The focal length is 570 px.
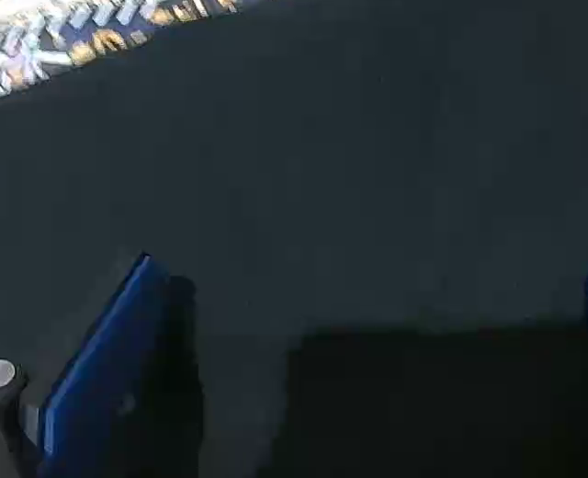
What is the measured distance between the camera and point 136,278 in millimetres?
109

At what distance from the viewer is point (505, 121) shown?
0.153 meters

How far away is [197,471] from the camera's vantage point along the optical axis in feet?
0.421

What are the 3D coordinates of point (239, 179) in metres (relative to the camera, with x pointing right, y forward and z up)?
(-0.015, 0.150, 0.015)

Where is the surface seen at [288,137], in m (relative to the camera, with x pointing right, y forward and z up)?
(-0.001, 0.153, 0.028)

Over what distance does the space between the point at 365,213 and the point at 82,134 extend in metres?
0.086

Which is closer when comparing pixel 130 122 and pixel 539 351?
pixel 539 351

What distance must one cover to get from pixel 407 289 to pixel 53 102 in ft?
0.391

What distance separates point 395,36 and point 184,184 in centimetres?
7.9

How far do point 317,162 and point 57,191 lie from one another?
7.5 cm

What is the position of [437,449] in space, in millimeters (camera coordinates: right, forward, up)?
(31, 123, -51)

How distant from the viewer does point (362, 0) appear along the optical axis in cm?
17.0

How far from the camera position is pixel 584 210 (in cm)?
14.2

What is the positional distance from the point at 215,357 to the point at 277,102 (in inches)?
2.85

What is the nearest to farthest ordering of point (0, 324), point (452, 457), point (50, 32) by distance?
1. point (452, 457)
2. point (0, 324)
3. point (50, 32)

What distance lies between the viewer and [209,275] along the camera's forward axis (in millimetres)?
144

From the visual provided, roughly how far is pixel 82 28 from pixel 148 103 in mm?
77

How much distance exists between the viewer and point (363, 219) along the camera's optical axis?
0.474 feet

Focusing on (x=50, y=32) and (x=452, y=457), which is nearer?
(x=452, y=457)

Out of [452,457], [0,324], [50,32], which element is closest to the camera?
[452,457]

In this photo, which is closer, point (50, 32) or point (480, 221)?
point (480, 221)

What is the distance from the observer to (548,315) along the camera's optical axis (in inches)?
5.19

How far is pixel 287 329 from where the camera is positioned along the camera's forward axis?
5.44 inches
